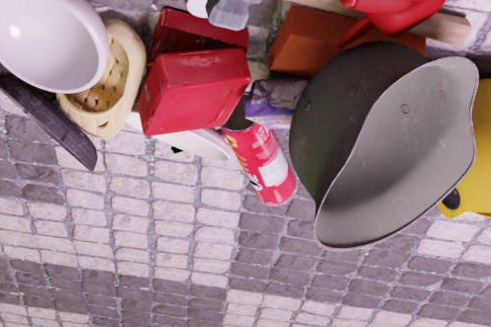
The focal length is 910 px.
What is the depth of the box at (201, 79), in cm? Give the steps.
Edge pixels: (168, 6), (168, 133)
Physical size across the line of sight ≈ 16.9 cm
Apparent size = 133 - 6 = 127 px
Distance = focal length * physical size / apparent size = 910 * 16.9 / 127 = 121.1 cm
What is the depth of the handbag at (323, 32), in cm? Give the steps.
Edge pixels: (281, 23), (426, 53)
Physical size across the line of sight ≈ 18.7 cm
Apparent size = sqrt((426 - 281)^2 + (53 - 23)^2) = 148 px
Distance = focal length * physical size / apparent size = 910 * 18.7 / 148 = 115.0 cm
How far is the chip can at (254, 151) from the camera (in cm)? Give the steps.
Edge pixels: (235, 106), (288, 201)
Physical size across the line of sight ≈ 16.6 cm
Apparent size = sqrt((288 - 235)^2 + (201 - 106)^2) = 109 px
Distance = focal length * physical size / apparent size = 910 * 16.6 / 109 = 138.6 cm
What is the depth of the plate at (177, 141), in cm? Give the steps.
Edge pixels: (127, 124), (232, 150)
Physical size across the line of sight ≈ 16.2 cm
Apparent size = sqrt((232 - 127)^2 + (150 - 124)^2) = 108 px
Distance = focal length * physical size / apparent size = 910 * 16.2 / 108 = 136.5 cm
